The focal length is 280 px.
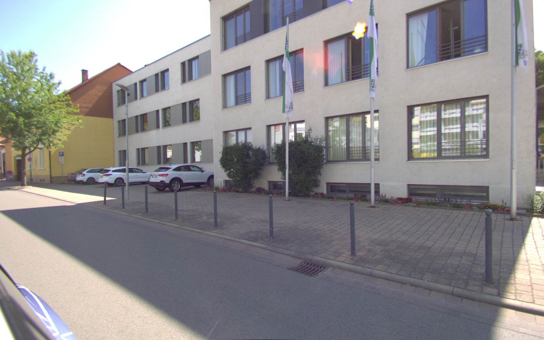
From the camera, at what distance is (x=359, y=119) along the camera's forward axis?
11.8 m

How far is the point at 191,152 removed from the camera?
23257 millimetres

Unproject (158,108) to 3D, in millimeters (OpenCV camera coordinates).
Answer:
(-10030, -5426, 25986)

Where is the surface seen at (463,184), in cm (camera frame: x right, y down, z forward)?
(636, 48, 919)

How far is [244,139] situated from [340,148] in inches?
231

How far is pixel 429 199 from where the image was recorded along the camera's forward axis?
9.04 metres

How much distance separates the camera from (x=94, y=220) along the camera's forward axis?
8.52 meters

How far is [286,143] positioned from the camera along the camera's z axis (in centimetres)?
1178

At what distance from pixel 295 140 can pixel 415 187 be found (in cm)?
507

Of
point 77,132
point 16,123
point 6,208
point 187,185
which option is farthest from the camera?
point 77,132

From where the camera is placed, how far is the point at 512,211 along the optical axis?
286 inches

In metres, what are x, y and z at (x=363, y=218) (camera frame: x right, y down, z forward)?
(2.58, 1.28, 7.57)

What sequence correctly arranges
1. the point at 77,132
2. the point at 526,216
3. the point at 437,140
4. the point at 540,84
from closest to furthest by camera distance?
the point at 526,216 < the point at 540,84 < the point at 437,140 < the point at 77,132

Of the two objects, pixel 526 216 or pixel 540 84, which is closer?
pixel 526 216

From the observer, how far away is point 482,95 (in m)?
8.97

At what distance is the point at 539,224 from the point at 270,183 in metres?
10.3

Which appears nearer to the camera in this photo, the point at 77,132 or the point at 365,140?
the point at 365,140

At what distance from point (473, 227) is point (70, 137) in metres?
34.3

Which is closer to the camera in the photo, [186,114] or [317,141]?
[317,141]

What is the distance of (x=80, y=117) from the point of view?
30.0 meters

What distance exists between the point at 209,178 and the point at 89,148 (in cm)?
2012

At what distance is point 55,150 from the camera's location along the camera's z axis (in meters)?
28.3

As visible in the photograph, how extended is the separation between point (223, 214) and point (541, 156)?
30.6ft
